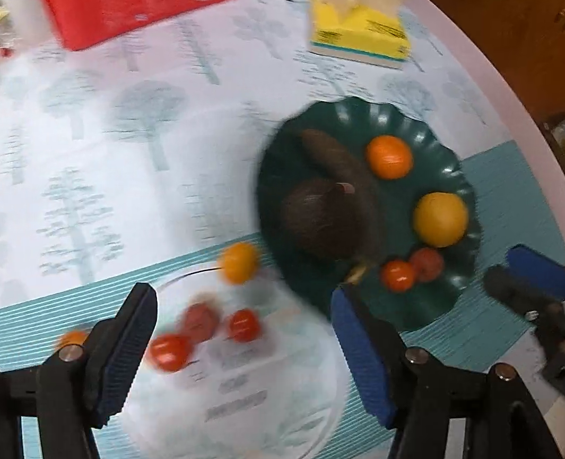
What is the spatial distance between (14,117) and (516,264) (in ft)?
1.72

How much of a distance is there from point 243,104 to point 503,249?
0.35 m

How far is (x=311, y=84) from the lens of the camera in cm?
36.3

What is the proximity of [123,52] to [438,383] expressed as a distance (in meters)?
0.45

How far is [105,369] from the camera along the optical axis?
2.74 inches

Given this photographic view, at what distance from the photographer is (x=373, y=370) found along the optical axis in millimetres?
83

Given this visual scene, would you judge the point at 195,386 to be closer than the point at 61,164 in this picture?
Yes

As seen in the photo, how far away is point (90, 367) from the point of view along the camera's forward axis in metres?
0.07

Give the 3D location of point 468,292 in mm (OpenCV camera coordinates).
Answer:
(201, 70, 305)

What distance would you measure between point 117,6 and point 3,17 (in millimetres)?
215

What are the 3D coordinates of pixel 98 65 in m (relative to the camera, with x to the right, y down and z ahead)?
(-0.231, -0.209, 0.330)

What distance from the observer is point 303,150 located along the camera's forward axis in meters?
0.31

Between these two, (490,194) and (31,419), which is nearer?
(31,419)

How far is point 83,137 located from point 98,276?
0.513 feet

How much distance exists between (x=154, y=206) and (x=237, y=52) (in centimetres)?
22.7

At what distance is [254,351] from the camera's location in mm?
257

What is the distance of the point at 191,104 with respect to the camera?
1.073ft

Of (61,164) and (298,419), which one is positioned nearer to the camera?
(298,419)

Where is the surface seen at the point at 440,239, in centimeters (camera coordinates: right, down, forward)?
(14.8, 1.1, 28.1)

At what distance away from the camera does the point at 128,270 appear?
260mm

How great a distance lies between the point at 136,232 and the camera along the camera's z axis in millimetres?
273
